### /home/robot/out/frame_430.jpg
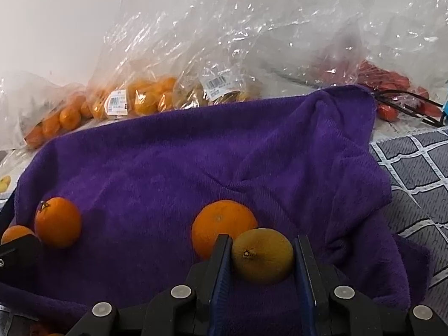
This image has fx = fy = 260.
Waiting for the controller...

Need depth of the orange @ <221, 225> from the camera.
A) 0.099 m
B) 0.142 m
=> B
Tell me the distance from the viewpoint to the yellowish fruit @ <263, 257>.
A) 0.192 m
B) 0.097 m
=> B
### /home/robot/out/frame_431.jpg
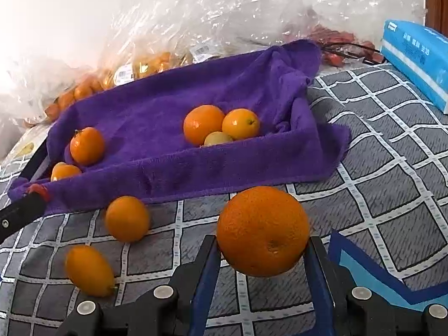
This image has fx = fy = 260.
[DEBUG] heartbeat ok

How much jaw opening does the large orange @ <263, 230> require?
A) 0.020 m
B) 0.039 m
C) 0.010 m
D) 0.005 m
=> B
